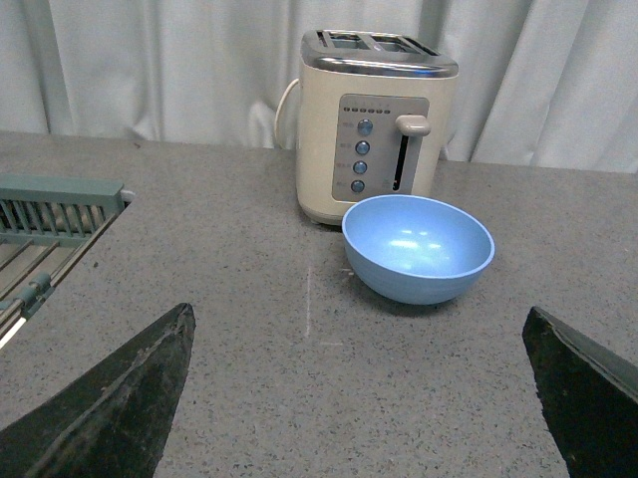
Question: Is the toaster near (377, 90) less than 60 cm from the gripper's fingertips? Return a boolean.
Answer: true

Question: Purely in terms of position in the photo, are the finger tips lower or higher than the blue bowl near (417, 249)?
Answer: lower

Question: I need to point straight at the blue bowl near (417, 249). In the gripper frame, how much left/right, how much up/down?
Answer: 9.4 cm right, 14.8 cm down

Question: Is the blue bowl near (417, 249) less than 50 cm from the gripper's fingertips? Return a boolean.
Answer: true

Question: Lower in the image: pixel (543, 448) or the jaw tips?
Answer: pixel (543, 448)

